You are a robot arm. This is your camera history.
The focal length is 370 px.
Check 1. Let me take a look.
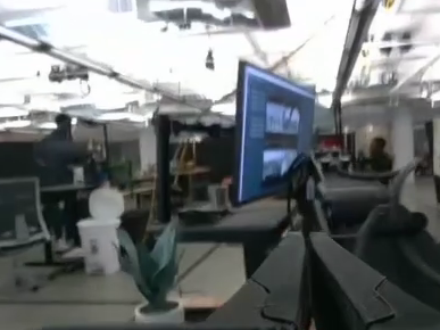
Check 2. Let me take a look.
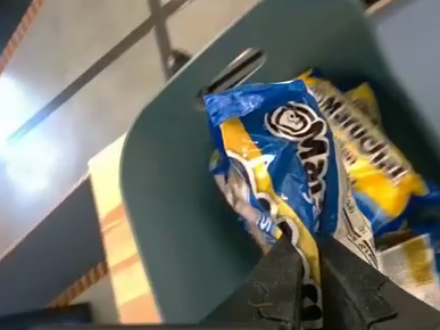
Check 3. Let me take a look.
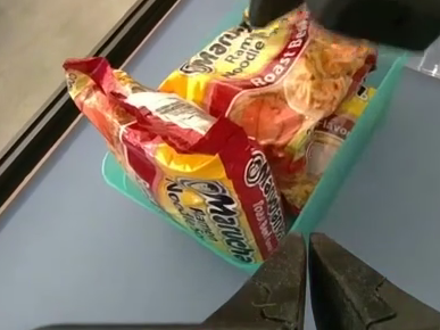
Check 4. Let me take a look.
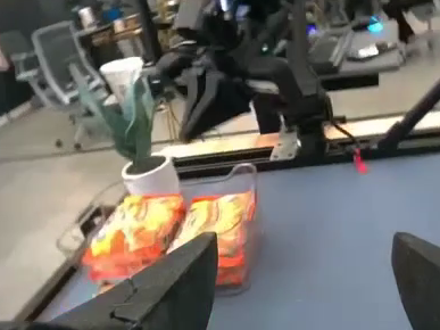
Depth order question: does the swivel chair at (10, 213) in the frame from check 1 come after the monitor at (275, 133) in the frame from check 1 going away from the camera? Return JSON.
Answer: {"answer": true}
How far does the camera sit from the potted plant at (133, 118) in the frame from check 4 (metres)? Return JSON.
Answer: {"answer_m": 0.7}
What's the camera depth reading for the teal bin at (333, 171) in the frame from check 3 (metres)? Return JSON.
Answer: {"answer_m": 0.2}
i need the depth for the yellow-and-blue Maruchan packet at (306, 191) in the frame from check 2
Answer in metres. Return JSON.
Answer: {"answer_m": 0.1}
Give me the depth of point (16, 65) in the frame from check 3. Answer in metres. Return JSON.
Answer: {"answer_m": 1.9}
